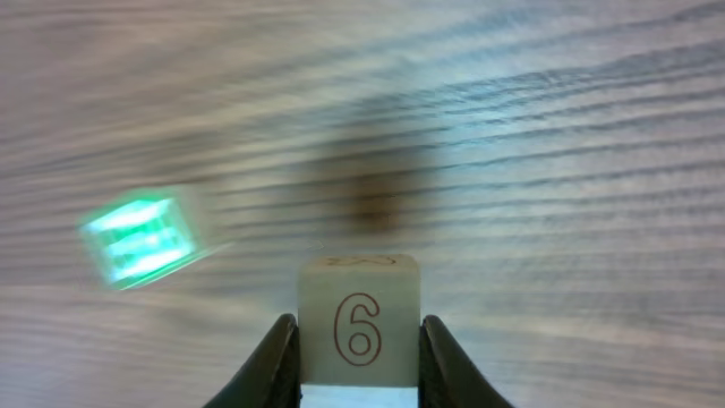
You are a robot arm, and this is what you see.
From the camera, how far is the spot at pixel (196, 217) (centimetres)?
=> 16.1 centimetres.
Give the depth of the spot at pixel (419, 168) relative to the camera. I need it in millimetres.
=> 148 millimetres.
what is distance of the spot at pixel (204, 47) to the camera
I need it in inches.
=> 6.0 inches.
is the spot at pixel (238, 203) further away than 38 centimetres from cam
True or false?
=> False.
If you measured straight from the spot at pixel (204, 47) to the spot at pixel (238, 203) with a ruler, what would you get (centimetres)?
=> 6.7 centimetres.
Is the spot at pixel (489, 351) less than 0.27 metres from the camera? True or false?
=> True.
